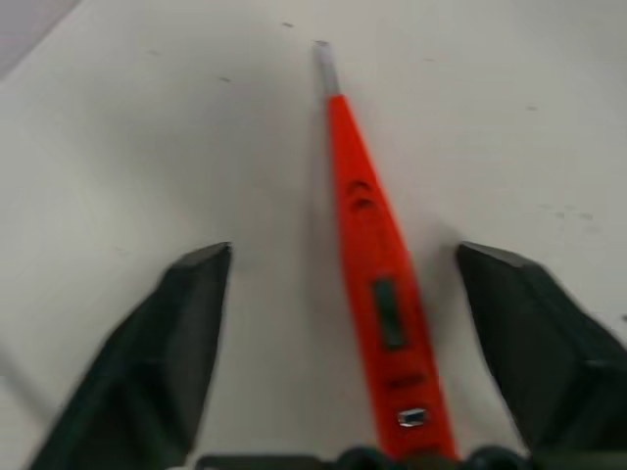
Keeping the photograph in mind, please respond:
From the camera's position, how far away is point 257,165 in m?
0.10

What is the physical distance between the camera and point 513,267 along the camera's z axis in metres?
0.08

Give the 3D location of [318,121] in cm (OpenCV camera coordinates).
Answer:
(0.1, -3.1, 10.3)

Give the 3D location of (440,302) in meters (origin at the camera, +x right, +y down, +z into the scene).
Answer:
(0.032, 0.016, 0.096)

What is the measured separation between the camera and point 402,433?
0.08 meters

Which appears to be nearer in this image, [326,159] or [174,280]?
[174,280]

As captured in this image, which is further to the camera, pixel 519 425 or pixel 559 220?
pixel 559 220

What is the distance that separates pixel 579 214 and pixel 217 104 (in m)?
0.10

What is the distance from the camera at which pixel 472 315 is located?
9.4cm

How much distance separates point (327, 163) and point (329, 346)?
0.05 m

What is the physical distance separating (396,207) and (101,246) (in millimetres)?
77

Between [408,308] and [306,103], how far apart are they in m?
0.06

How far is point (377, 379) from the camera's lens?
0.282 feet

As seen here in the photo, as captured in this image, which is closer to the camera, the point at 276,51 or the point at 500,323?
the point at 500,323

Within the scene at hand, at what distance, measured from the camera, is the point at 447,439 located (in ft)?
0.27

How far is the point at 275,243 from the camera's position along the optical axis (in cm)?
10.1

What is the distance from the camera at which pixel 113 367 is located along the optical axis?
6.3 centimetres

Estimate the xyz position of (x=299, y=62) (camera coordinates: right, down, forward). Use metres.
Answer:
(-0.004, -0.048, 0.106)

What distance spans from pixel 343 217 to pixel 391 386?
0.132 ft

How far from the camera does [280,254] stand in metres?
0.10
